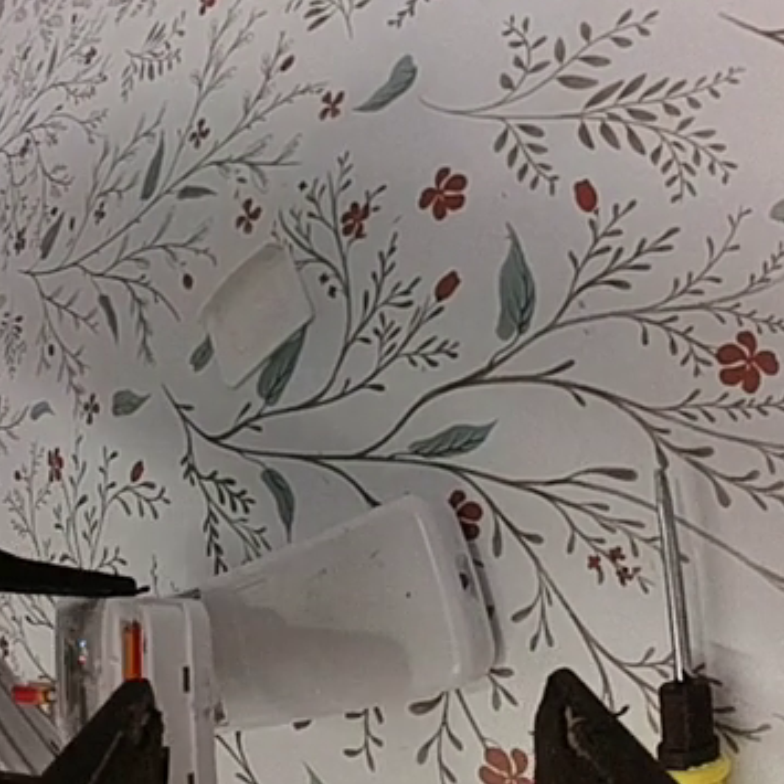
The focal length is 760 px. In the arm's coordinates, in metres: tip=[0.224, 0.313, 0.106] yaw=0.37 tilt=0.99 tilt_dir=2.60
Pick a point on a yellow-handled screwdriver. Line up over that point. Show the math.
Yellow-handled screwdriver: at (690, 749)
Where the gripper would land: (627, 620)
Gap right in the image ~ 0.021 m
Gap up in the image ~ -0.028 m
Image right, in the arm's axes = (cos(yaw), sin(yaw)) = (cos(0.37), sin(0.37)) = (0.932, 0.362)
Image up, in the arm's axes = (-sin(yaw), cos(yaw)) = (-0.362, 0.932)
Move = gap right * image right + gap up * image up = 0.021 * (0.932, 0.362) + (-0.028) * (-0.362, 0.932) = (0.030, -0.018) m
New position = tip + move = (0.224, 0.313) + (0.030, -0.018) = (0.254, 0.295) m
Length of the move = sqrt(0.030**2 + (-0.018)**2) = 0.035 m
Lined up before the move (within 0.02 m)? 0.035 >= 0.02, so no
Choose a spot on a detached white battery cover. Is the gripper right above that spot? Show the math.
Detached white battery cover: at (365, 615)
Where the gripper would land: (627, 620)
Gap right in the image ~ -0.068 m
Gap up in the image ~ 0.003 m
Image right, in the arm's axes = (cos(yaw), sin(yaw)) = (cos(0.37), sin(0.37)) = (0.932, 0.362)
Image up, in the arm's axes = (-sin(yaw), cos(yaw)) = (-0.362, 0.932)
Move = gap right * image right + gap up * image up = -0.068 * (0.932, 0.362) + 0.003 * (-0.362, 0.932) = (-0.064, -0.022) m
New position = tip + move = (0.224, 0.313) + (-0.064, -0.022) = (0.160, 0.291) m
Length of the move = sqrt((-0.064)**2 + (-0.022)**2) = 0.068 m
Lined up (within 0.02 m)? 0.068 >= 0.02, so no
